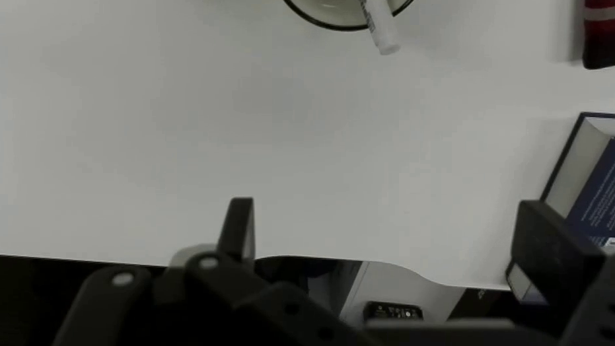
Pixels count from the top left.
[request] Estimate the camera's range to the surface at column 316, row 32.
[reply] Approximately 38 cm
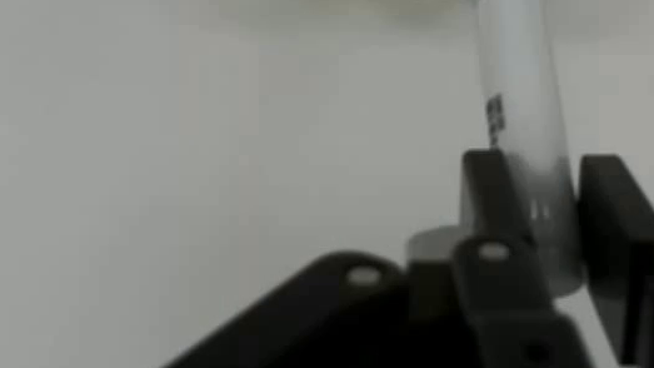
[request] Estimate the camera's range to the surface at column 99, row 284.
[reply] Approximately 47 cm
